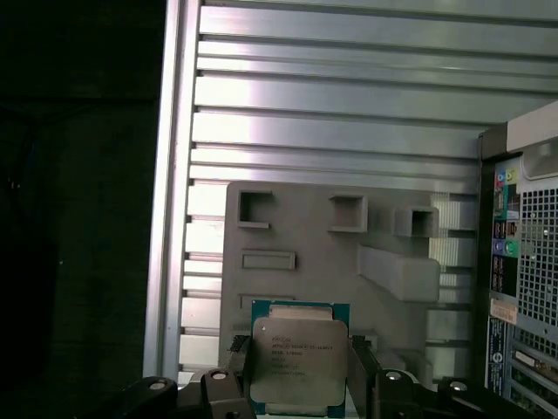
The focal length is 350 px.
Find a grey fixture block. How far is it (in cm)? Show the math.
Pixel: (410, 277)
Edges: (394, 295), (401, 255)
Apparent size = sqrt((401 - 394)**2 + (295 - 255)**2) = 41 px
Real size ~ 2.8 cm
Distance from the camera = focal length * real size / apparent size = 350 * 2.8 / 41 = 23.9 cm
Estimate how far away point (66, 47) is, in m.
1.201
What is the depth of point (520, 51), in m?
0.377
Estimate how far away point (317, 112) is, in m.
0.376
